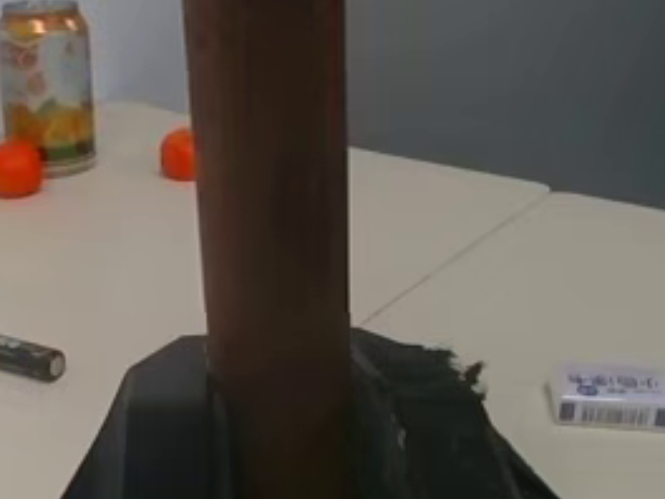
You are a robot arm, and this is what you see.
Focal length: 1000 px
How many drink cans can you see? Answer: You can see one drink can.
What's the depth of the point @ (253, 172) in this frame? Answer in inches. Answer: The range from the camera to the point @ (253, 172) is 3.0 inches.
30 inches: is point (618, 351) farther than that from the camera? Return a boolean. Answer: false
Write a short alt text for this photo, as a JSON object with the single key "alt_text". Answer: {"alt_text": "A brown upright bar in front of a pale tabletop with several small items on it"}
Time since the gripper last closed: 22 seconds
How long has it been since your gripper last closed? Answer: 22 seconds
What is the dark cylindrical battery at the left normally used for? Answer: It is normally used to power small electronic devices.
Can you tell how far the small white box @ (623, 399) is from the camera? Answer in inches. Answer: The distance from the camera to the small white box @ (623, 399) is 15.6 inches.
